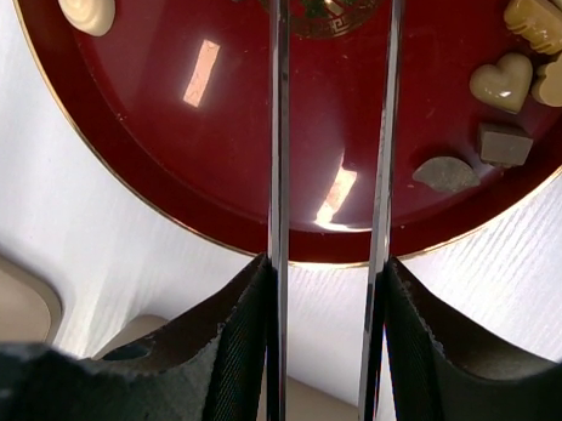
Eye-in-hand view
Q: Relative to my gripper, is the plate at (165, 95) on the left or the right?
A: left
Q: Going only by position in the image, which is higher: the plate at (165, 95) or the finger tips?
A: the plate at (165, 95)
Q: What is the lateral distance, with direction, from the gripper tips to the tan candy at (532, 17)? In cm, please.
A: right: 8.8cm
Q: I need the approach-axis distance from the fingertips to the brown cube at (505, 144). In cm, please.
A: roughly 8.2cm
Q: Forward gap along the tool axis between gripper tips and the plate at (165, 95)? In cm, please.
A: roughly 12.9cm
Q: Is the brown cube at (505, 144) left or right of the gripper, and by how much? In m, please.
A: right: 0.082m
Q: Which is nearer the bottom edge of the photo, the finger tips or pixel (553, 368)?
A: pixel (553, 368)
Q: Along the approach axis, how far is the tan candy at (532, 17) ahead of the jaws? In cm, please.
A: roughly 11.2cm
